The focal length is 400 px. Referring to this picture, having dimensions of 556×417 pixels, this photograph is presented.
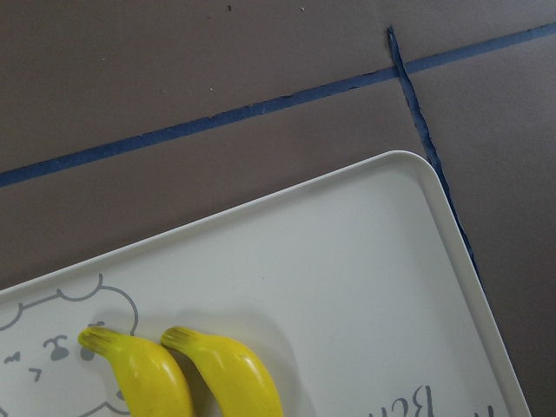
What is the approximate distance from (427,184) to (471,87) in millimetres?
101

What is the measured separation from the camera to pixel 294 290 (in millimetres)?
307

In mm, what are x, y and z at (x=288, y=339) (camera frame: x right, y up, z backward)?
(8, -96, -303)

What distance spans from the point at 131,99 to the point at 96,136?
3.8 centimetres

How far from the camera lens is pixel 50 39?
0.982ft

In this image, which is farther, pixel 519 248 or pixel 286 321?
pixel 519 248

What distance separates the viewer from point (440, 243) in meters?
0.330

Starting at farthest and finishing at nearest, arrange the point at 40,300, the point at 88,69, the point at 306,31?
the point at 306,31, the point at 88,69, the point at 40,300

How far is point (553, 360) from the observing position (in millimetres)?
337

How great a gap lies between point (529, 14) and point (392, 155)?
0.203 meters

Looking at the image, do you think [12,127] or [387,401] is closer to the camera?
[12,127]

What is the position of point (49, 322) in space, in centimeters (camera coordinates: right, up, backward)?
(-15.7, -7.7, -27.7)

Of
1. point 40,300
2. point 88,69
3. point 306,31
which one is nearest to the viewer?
point 40,300

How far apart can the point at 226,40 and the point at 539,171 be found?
29.2cm

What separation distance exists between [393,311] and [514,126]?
198mm

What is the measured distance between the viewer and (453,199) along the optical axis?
33.9 cm

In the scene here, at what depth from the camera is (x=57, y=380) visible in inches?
10.75

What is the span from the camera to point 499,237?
0.342 meters

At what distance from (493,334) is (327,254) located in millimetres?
148

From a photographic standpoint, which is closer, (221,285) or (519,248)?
(221,285)

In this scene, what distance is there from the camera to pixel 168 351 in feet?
0.918

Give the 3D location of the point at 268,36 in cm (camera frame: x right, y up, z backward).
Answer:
(-0.8, 14.2, -32.7)

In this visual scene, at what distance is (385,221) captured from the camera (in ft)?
1.064
